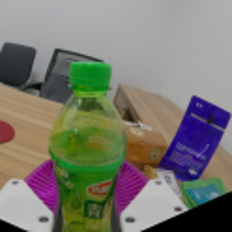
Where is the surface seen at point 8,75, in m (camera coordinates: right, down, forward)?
(-0.938, -0.333, 1.181)

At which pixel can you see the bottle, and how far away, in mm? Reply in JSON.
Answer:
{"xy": [88, 154], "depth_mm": 91}

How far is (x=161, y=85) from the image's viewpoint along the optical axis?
1574mm

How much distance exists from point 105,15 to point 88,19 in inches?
6.64

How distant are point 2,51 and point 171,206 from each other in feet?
5.34

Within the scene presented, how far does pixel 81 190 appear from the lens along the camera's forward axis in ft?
0.33

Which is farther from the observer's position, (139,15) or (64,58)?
(139,15)

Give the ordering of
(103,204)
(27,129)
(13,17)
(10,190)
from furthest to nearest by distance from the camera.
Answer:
(13,17)
(27,129)
(103,204)
(10,190)

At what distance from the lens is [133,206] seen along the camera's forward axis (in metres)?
0.08

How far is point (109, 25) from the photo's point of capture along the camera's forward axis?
138.9cm

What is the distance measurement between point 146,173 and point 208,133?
170mm

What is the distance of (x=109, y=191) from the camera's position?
0.365ft

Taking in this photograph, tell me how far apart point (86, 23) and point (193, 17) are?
1.01m

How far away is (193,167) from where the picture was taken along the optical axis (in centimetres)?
36.1

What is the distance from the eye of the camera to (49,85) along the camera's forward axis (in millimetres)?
1025

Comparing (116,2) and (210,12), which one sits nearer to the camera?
(210,12)

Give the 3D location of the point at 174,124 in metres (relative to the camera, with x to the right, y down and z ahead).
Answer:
(0.294, 0.049, 0.777)

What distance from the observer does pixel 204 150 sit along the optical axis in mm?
348
